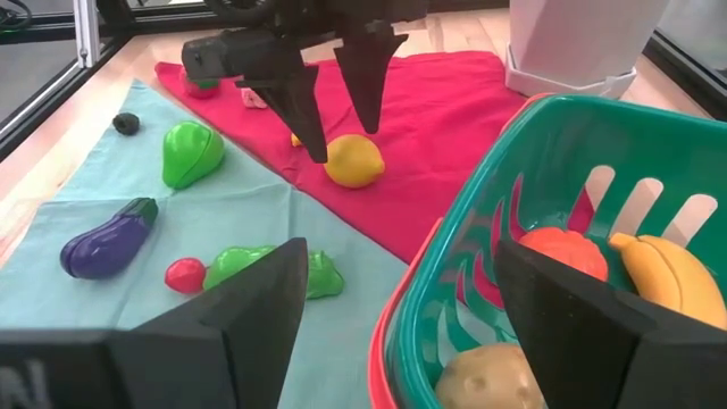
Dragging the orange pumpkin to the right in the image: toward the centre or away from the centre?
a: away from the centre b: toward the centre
a
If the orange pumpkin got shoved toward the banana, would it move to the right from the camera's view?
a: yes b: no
a
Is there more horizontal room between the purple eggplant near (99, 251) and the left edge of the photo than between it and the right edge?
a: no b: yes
a
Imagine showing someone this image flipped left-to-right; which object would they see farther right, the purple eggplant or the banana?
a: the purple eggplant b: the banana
a
